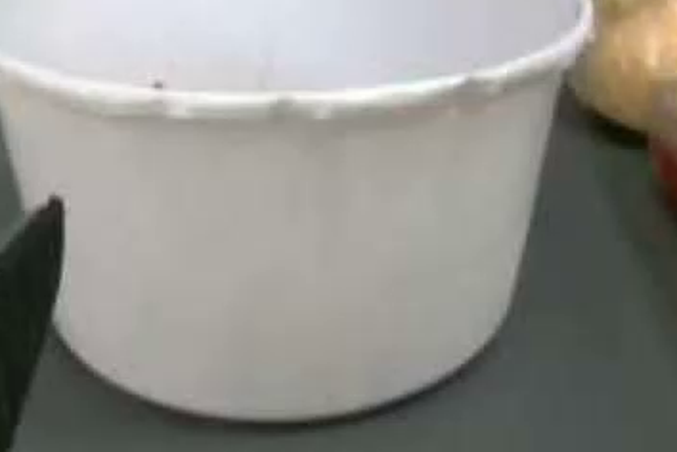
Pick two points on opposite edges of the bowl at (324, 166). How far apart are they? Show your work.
Physical size ~ 17.8 cm
Endpoints: (12, 166), (542, 166)
Apparent size = 542 - 12 = 530 px
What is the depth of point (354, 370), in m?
0.314
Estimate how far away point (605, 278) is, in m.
0.398
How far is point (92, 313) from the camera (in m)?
0.317
